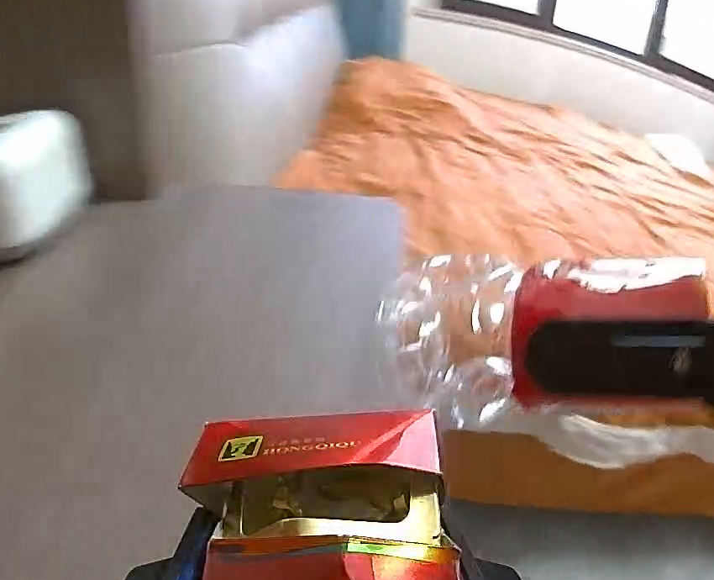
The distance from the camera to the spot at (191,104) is 24 inches.
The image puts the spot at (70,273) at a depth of 13 inches.
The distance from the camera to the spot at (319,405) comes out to 10 inches.
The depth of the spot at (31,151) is 12 inches.
